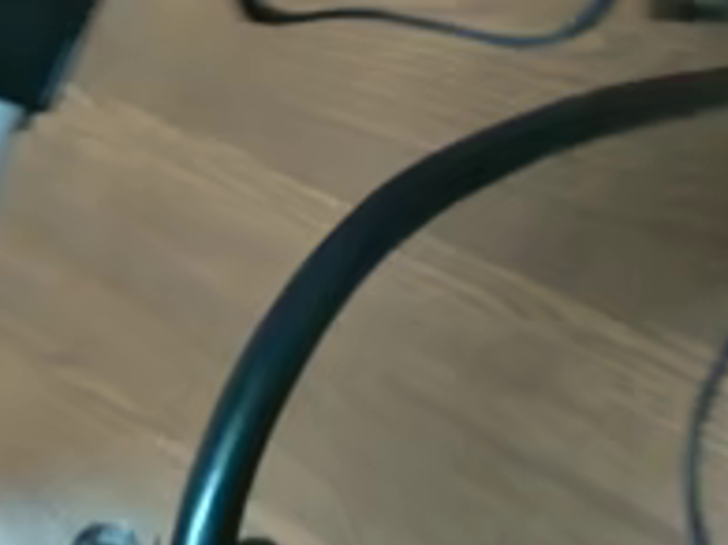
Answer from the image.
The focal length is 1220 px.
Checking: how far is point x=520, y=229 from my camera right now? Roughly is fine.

598 mm

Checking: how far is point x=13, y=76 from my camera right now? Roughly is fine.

192 mm

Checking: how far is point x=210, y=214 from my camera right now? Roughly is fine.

730 mm

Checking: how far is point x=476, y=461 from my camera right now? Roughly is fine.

585 mm

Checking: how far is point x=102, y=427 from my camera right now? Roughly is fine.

746 mm

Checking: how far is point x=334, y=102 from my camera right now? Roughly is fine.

691 mm

